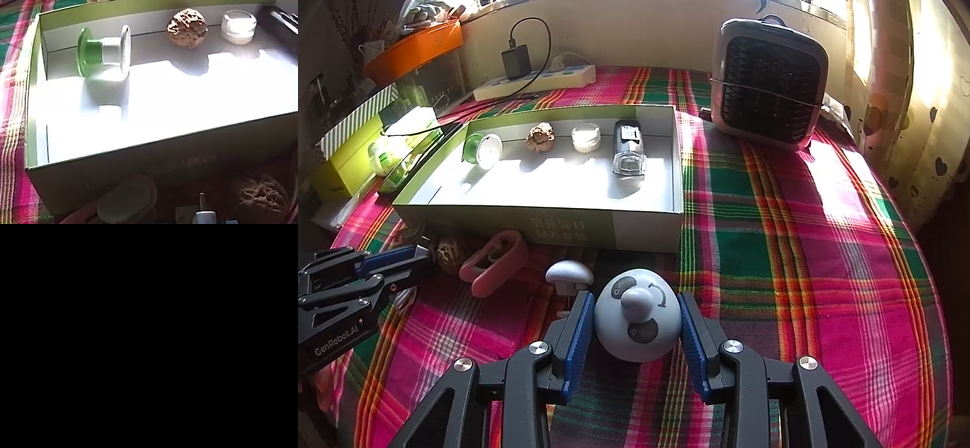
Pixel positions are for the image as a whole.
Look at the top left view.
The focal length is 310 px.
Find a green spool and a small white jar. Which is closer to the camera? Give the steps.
Green spool: pixel (102, 54), depth ≈ 18.1 cm
Small white jar: pixel (238, 27), depth ≈ 22.6 cm
Depths: 18.1 < 22.6
Answer: green spool
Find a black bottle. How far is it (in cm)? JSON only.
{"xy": [291, 36], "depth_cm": 22.6}
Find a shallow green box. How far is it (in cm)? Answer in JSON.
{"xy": [222, 156], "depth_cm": 14.0}
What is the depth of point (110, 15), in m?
0.21
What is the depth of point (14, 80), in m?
0.19
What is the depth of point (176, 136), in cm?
12.1
